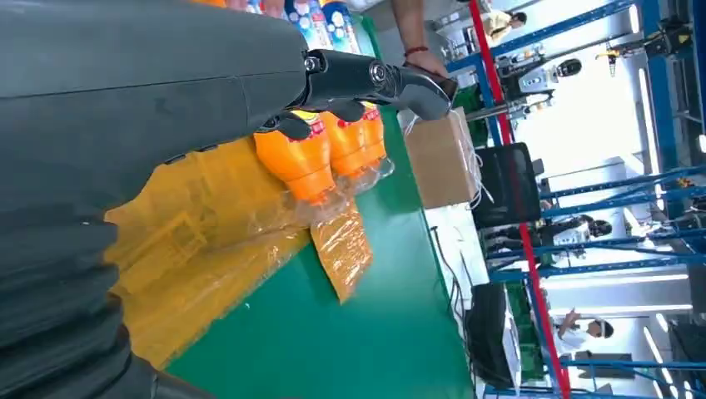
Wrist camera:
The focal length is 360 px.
Checking: how far is the point at column 428, row 62 from my camera right now? Reply in plain English.

0.907 m from the camera.

In this picture, how far from the camera is the point at column 347, row 35? Reply in plain English.

It's about 0.497 m away.

does the point at column 319, row 139 sit further than 0.6 m away from the lens
True or false?

False.

Using depth, how far is the point at column 347, row 35 from the point at column 334, row 32? Reply in plain English.

The distance is about 0.023 m.

Depth to the point at column 442, row 78, please. Reply in plain English.

I'd say 0.893 m.

How far is it from the point at column 428, row 62 over to the point at column 442, row 78? Reply in plain English.

Somewhere around 0.058 m.

how far between the point at column 410, row 57 and the point at column 319, row 139
Reply in plain English.

About 0.642 m, straight-line.

Need depth of the point at column 410, row 57 from the camera. Reply in plain English.

Maybe 0.913 m.

